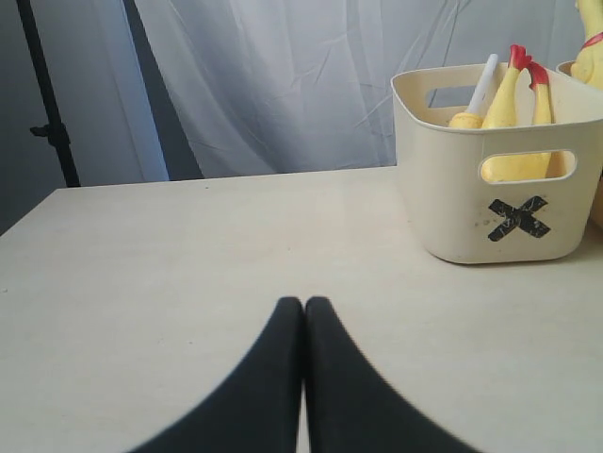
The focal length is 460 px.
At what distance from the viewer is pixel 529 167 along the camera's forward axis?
1.517ft

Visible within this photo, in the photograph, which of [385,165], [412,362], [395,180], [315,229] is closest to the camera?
[412,362]

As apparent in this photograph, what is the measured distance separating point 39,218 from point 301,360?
65.5 centimetres

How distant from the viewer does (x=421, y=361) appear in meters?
0.359

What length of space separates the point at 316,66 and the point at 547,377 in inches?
23.68

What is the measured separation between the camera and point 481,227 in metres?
0.430

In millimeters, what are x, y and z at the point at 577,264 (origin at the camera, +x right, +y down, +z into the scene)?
(264, 56, 448)

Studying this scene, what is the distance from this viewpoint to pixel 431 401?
0.327 metres

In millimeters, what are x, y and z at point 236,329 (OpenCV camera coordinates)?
(-57, 109, 409)

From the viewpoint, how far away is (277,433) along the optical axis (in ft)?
0.205

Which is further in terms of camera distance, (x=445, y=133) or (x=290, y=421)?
(x=445, y=133)

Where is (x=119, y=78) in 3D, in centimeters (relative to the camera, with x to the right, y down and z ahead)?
(-36.8, -25.7, 94.9)

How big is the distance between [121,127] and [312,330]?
1024mm

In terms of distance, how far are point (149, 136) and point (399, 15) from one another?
0.591 m

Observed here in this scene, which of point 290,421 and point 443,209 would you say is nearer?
point 290,421

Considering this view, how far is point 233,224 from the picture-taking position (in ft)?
1.898

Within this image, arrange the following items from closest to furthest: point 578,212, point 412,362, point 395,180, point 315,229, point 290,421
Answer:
point 290,421
point 412,362
point 578,212
point 315,229
point 395,180

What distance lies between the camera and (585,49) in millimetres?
549

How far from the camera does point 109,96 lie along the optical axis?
0.979 meters

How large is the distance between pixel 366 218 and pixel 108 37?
2.143 ft

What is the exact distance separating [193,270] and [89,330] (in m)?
0.114

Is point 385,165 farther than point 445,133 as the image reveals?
Yes

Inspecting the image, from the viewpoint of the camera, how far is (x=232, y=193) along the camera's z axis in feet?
2.157
